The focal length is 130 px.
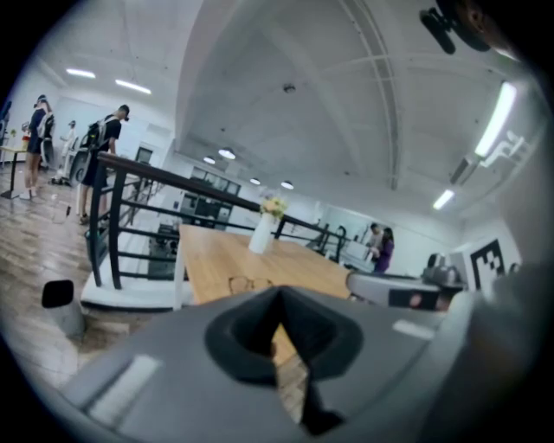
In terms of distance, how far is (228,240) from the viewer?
74.6 cm

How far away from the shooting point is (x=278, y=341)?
23.3cm

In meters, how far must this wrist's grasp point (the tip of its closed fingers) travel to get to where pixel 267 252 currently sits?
0.721

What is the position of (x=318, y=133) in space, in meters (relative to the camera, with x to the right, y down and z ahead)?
(1.125, -2.445, 3.129)

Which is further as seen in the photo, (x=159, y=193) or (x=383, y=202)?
(x=383, y=202)

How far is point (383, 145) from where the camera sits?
2.604 meters

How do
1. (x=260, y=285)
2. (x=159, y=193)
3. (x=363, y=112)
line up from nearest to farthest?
(x=260, y=285), (x=363, y=112), (x=159, y=193)

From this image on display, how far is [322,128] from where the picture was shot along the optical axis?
2.891 m

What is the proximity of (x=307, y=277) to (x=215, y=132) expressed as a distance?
543.6 centimetres

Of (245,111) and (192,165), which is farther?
(192,165)

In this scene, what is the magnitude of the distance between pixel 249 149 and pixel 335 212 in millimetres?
4688

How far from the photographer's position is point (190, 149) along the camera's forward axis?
15.938ft

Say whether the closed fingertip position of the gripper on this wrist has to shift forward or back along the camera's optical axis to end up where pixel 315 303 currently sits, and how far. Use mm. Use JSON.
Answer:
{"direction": "back", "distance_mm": 39}

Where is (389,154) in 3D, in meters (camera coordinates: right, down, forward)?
(2.843, -1.716, 2.495)

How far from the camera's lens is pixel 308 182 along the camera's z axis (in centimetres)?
569.8

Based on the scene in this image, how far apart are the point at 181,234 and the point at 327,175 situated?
5735 millimetres

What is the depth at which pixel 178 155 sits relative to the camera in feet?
15.261

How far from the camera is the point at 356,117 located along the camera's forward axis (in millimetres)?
2153

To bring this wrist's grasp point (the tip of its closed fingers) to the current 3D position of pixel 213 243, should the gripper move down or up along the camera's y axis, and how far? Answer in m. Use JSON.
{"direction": "down", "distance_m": 0.059}

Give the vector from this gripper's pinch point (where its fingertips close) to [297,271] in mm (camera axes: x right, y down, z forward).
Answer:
(97, 222, 579)

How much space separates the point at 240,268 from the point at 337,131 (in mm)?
3838

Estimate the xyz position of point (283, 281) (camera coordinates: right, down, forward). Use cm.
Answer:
(2.2, 25.6, 52.4)

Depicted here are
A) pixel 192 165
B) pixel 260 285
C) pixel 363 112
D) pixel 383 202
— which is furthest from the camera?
pixel 192 165

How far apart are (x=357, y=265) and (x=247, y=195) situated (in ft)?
19.376

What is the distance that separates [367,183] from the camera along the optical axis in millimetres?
4454

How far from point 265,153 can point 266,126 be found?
1610mm

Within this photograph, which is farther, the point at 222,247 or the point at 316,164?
the point at 316,164
